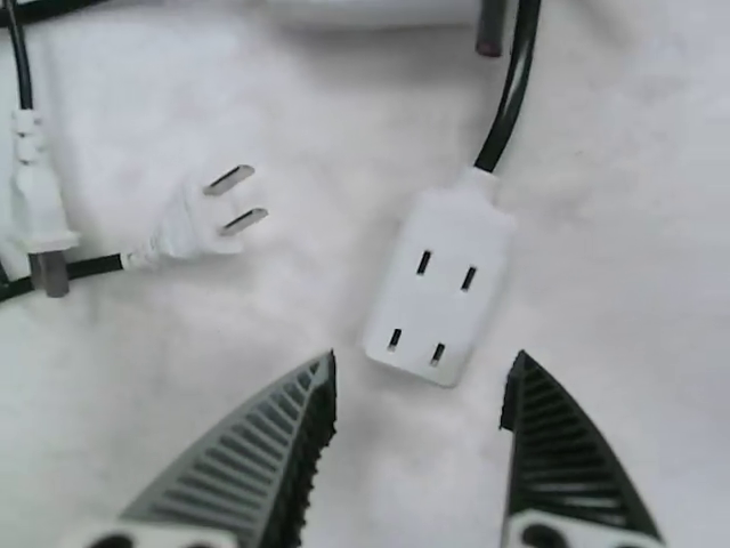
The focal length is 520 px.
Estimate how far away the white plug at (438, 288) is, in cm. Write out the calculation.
Actual span ≈ 5.7 cm
Endpoints: (408, 371), (483, 171)
Apparent span = √((483 - 408)² + (371 - 171)²) = 214 px
Distance from the camera = focal length · actual span / apparent span = 520 · 5.7 / 214 = 13.9 cm
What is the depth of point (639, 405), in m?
0.147
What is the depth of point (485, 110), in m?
0.129
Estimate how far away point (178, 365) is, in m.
0.165
